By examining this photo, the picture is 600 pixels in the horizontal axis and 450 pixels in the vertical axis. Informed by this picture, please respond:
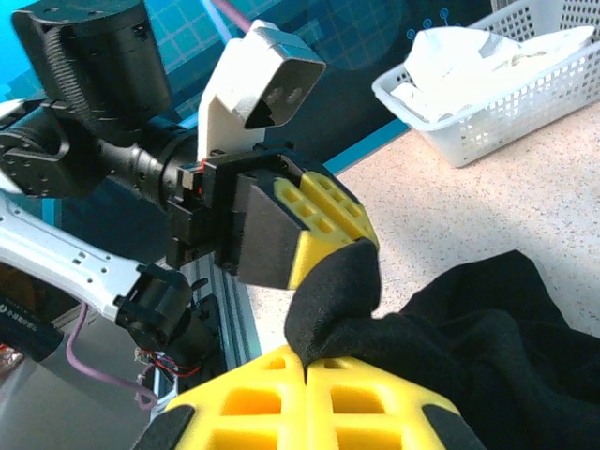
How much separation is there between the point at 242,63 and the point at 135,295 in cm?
34.1

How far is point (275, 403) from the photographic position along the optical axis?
2.79 inches

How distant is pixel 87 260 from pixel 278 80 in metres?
0.354

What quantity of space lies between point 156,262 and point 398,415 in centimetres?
80.0

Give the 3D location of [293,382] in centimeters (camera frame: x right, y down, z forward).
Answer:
(-0.1, 3.0, 7.1)

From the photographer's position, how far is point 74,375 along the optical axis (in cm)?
62.5

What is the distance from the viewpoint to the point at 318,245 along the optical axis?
170 mm

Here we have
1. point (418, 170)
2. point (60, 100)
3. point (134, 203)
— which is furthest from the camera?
point (134, 203)

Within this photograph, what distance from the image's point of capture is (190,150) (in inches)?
8.71

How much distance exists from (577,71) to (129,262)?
61.0cm

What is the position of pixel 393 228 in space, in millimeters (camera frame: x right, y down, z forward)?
(131, -1, 525)

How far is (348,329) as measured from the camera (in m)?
0.080

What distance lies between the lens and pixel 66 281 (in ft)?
1.337

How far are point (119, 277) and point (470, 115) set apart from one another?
0.477 m

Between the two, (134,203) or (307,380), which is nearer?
(307,380)

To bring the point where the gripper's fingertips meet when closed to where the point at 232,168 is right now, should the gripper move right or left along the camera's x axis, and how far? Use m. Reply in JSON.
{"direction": "left", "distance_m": 0.036}

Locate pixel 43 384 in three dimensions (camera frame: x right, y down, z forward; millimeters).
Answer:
(-459, 278, 647)

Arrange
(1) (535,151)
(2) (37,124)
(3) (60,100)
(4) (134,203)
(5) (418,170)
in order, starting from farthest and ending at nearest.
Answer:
(4) (134,203) → (5) (418,170) → (1) (535,151) → (2) (37,124) → (3) (60,100)

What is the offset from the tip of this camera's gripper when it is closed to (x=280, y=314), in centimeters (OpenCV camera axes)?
(-3.0, 8.3, 41.1)

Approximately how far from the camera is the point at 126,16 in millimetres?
184

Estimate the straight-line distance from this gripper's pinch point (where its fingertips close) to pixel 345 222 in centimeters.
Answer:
11.6

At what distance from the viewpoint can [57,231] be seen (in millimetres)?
419

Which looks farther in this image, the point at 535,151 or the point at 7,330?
the point at 7,330

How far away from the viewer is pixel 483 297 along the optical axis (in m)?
0.360

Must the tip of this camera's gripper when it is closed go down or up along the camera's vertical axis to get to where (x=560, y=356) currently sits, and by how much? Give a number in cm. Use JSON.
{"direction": "down", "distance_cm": 6.0}

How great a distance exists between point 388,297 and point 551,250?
0.593ft
